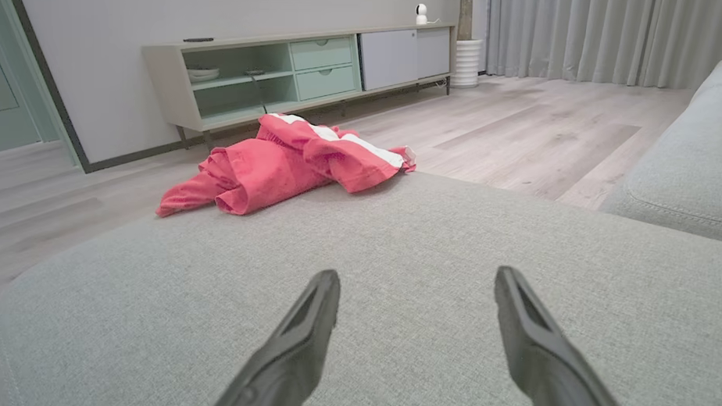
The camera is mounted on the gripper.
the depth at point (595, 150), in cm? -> Estimated at 167.3 centimetres.
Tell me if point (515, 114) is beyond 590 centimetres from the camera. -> No.
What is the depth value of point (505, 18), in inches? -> That's 148.9 inches.
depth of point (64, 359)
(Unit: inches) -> Its depth is about 11.5 inches.
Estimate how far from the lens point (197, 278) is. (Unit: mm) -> 341 millimetres.
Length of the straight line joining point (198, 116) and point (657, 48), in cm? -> Just about 336.7 centimetres.
